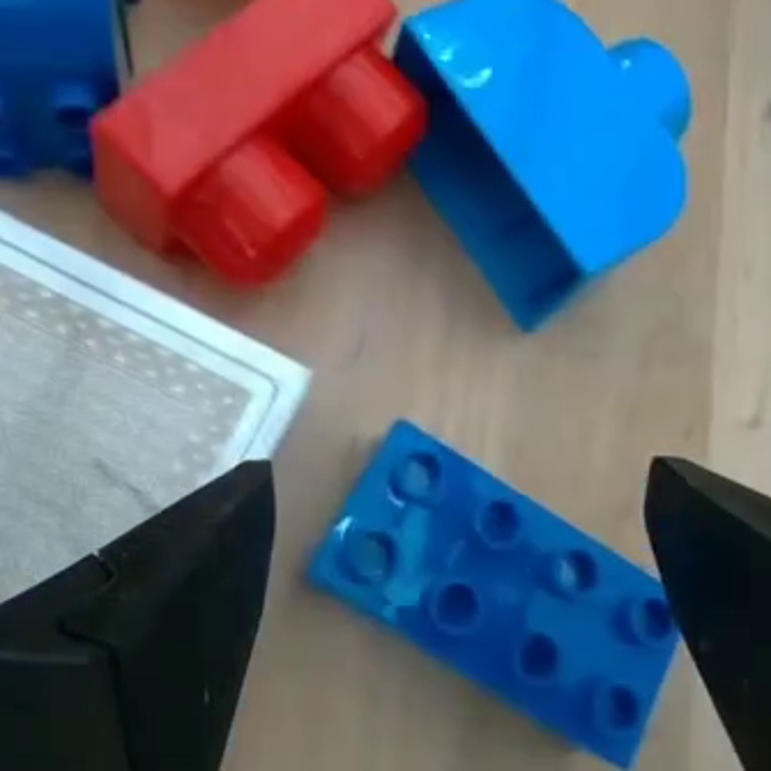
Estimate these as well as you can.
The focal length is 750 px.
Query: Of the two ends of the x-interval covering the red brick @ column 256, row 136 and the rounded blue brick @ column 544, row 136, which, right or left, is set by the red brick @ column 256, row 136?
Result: Left
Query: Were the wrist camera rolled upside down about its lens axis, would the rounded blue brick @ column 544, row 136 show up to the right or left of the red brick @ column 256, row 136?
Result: Left
